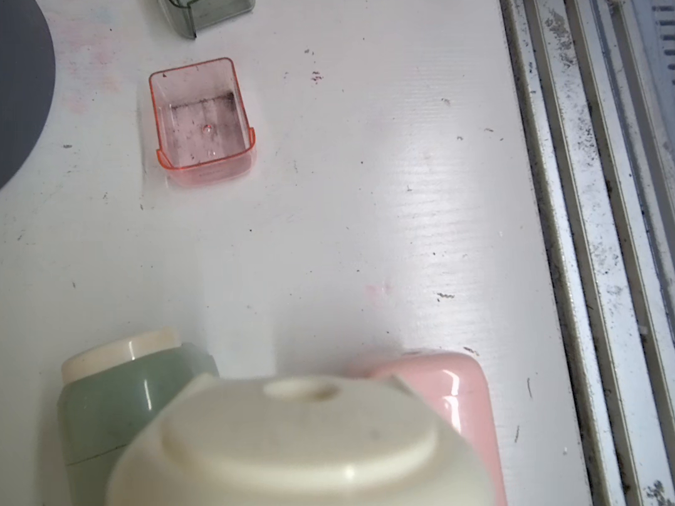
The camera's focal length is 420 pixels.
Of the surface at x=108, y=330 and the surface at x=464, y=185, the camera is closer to the surface at x=108, y=330.
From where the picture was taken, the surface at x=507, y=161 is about 11 inches away.
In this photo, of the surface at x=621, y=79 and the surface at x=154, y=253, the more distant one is the surface at x=621, y=79.
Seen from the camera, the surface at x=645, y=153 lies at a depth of 12 inches.
